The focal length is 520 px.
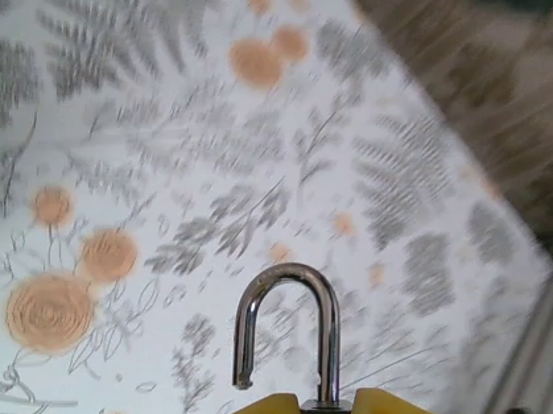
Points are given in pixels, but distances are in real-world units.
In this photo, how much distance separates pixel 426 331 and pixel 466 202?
13.0 cm

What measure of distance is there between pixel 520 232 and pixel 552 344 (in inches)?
4.10

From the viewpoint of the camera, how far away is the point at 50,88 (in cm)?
30.0

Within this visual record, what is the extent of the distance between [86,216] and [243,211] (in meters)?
0.09

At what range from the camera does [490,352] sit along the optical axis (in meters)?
0.39

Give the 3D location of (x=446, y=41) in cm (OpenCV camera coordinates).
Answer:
(16.1, -15.6, 47.9)

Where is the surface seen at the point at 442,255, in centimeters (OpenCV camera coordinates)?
(13.4, 3.9, 40.4)

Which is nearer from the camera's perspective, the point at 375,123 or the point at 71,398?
the point at 71,398

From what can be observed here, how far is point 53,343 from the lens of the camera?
0.844 feet

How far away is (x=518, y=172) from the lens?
0.51 metres

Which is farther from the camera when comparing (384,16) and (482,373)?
(384,16)

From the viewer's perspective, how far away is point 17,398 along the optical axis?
0.24 metres

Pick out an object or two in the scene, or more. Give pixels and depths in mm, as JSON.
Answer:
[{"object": "padlock", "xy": [330, 354], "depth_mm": 106}]

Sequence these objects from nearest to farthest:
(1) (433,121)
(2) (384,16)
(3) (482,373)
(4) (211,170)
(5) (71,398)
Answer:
(5) (71,398) → (4) (211,170) → (3) (482,373) → (1) (433,121) → (2) (384,16)

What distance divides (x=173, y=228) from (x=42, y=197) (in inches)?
2.78

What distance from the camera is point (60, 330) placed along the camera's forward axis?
26.0 centimetres

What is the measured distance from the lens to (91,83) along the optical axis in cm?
31.3

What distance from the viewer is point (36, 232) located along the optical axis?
0.27 m
